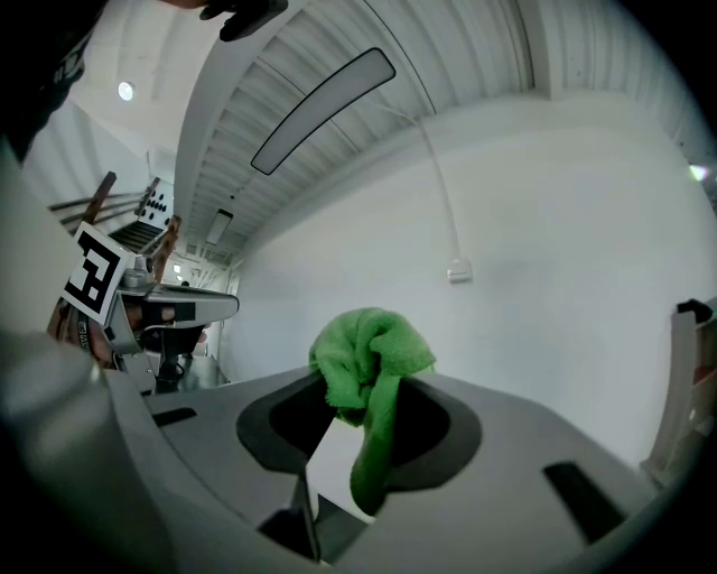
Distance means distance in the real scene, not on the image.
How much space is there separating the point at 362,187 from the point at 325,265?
0.574 metres

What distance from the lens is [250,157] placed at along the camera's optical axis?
1.273 metres

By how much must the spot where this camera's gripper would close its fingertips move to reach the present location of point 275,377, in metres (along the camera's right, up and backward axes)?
(-0.038, 0.004, 0.030)

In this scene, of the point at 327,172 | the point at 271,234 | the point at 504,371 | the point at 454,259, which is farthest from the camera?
the point at 271,234

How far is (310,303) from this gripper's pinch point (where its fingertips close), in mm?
1024

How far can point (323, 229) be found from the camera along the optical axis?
1.199m

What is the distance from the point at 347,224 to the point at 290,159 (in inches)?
42.30

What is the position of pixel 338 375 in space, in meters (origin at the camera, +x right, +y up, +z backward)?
(-0.013, -0.053, -0.091)

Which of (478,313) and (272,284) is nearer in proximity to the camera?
(478,313)

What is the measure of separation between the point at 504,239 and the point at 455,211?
0.774ft

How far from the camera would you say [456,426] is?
0.145 ft

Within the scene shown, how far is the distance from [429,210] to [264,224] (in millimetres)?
2289

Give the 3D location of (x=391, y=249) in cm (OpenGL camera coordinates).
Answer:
(14.7, 16.3, -79.5)

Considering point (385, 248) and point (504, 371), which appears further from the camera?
point (385, 248)

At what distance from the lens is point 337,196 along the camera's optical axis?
3.928 ft

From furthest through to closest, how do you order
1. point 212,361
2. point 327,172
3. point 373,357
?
point 212,361, point 327,172, point 373,357

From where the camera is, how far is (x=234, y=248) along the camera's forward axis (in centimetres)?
280.0

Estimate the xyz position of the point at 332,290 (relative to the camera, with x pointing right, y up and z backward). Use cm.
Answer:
(-16.7, -4.4, -97.8)

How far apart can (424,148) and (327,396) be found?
1194mm

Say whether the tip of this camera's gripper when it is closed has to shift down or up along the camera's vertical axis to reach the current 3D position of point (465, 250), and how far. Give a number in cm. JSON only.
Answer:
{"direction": "up", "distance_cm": 17.9}

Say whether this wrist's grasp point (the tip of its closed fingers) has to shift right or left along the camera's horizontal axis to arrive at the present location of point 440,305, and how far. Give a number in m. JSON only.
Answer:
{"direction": "right", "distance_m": 0.309}

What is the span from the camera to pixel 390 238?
813 millimetres

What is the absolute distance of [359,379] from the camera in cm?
9.6

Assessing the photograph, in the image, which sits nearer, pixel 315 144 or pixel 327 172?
pixel 315 144

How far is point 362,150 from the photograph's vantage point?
3.901 ft

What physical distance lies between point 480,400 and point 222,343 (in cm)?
359.8

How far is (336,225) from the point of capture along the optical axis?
1.105m
